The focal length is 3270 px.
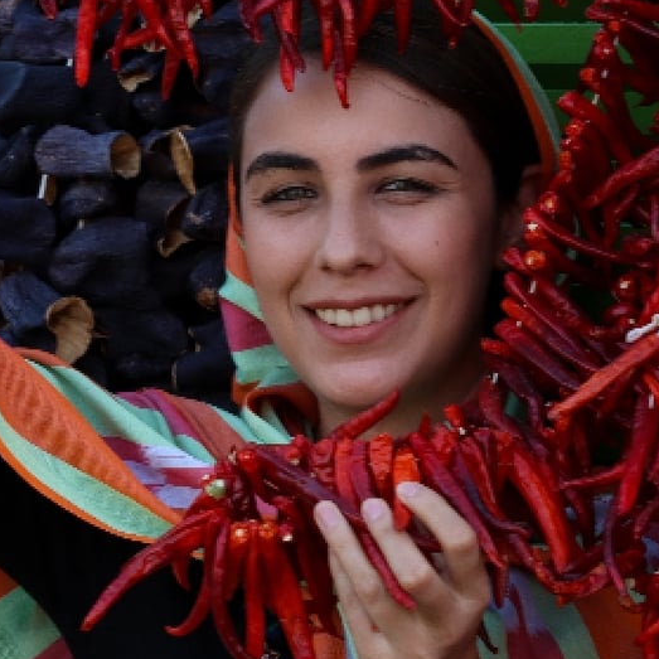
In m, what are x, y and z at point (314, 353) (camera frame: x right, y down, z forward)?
(-0.02, 0.03, 3.43)

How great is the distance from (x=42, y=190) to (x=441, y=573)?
1.70m

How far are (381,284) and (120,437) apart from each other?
0.39m

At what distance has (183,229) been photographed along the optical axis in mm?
4262

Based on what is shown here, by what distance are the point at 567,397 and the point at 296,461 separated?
24 cm

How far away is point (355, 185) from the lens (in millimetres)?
3313

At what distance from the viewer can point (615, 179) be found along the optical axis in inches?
113

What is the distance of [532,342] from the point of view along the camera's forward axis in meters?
2.88

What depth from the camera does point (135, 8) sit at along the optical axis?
3168 millimetres

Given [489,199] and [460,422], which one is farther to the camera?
[489,199]

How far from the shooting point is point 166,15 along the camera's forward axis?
3104 millimetres

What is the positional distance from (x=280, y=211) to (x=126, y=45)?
0.33m

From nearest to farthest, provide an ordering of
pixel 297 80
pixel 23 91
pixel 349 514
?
pixel 349 514 < pixel 297 80 < pixel 23 91

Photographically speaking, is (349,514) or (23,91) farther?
(23,91)

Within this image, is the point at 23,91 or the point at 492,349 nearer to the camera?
the point at 492,349

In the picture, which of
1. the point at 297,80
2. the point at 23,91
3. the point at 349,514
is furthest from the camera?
the point at 23,91

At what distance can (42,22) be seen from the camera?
4.28m

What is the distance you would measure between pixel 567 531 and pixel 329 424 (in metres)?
1.06

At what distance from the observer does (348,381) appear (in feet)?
11.0

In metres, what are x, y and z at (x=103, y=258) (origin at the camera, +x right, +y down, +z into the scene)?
(-0.29, -0.09, 4.21)

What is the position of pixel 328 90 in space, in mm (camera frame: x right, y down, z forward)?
(-1, -247, 3367)

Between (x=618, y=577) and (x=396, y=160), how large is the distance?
86 cm

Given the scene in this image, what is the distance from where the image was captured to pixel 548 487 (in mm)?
2719
